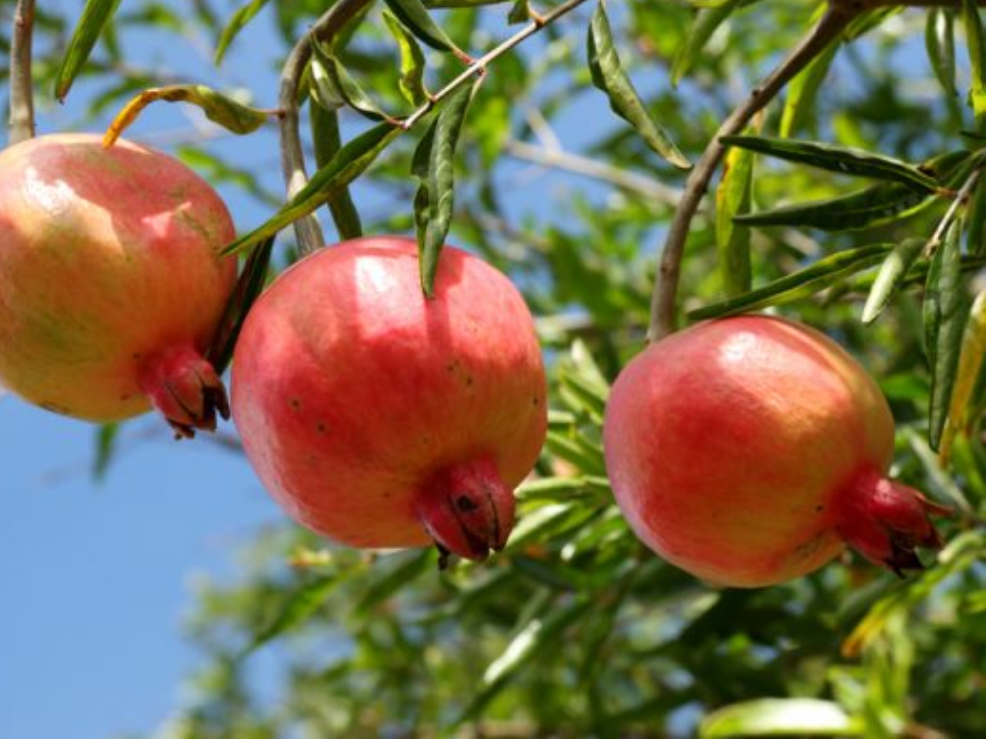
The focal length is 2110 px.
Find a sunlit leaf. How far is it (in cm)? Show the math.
Pixel: (625, 90)
Opposite edges: (589, 23), (680, 168)
Apparent size = √((680 - 589)² + (168 - 23)²) = 171 px
Actual size ≈ 4.9 cm
Distance = focal length × actual size / apparent size = 2110 × 4.9 / 171 = 60.5 cm
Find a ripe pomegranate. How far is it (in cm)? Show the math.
Pixel: (758, 454)
Opposite edges: (610, 397), (937, 534)
Apparent size = √((937 - 610)² + (534 - 397)²) = 355 px
Actual size ≈ 9.8 cm
Distance = focal length × actual size / apparent size = 2110 × 9.8 / 355 = 58.2 cm
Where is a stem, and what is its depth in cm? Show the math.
Pixel: (716, 157)
Opposite edges: (648, 339), (830, 0)
Apparent size = √((830 - 648)² + (339 - 0)²) = 385 px
Actual size ≈ 12.2 cm
Distance = focal length × actual size / apparent size = 2110 × 12.2 / 385 = 66.9 cm
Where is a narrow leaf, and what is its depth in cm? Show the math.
Pixel: (945, 326)
Opposite edges: (937, 450), (954, 219)
Apparent size = √((954 - 937)² + (450 - 219)²) = 232 px
Actual size ≈ 6.5 cm
Distance = focal length × actual size / apparent size = 2110 × 6.5 / 232 = 59.1 cm
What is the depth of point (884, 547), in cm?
58.8
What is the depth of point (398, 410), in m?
0.549
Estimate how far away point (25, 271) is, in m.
0.580
